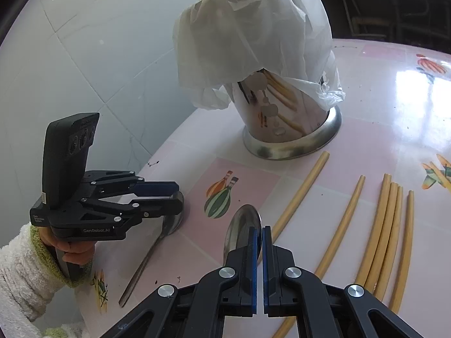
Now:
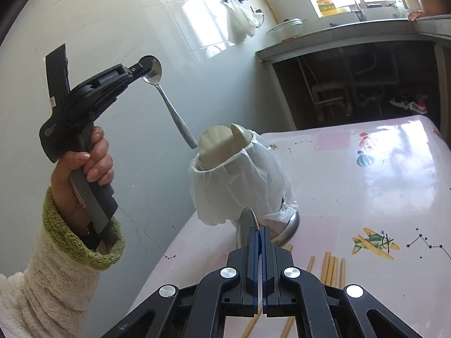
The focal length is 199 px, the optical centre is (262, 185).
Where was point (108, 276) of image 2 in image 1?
hidden
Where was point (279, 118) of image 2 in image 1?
hidden
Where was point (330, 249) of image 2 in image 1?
[391, 172]
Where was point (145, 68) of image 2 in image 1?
moved
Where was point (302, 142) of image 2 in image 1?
[343, 47]
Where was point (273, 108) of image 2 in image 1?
hidden
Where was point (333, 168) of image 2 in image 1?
[386, 75]
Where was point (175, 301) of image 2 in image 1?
on the gripper
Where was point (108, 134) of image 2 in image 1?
[107, 34]
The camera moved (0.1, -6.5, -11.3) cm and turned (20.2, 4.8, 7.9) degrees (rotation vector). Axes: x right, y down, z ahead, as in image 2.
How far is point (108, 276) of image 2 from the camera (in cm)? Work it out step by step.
In image 1: hidden, so can't triangulate
Depth ≈ 45.1 cm
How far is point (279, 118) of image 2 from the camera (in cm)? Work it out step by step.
In image 1: hidden, so can't triangulate
Depth ≈ 125.5 cm
